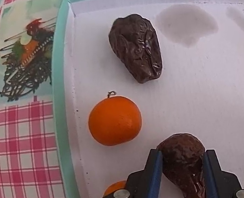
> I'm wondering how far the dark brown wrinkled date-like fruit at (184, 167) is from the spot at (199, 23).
13.6 centimeters
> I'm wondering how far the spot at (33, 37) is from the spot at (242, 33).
21.2 centimeters
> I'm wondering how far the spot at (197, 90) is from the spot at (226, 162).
6.4 centimeters
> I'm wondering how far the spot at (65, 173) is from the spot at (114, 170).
4.0 centimeters
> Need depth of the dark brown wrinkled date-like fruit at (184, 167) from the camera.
12.2 centimeters
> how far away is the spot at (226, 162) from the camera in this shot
14.4 centimeters
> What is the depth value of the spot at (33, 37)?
19.3 centimeters
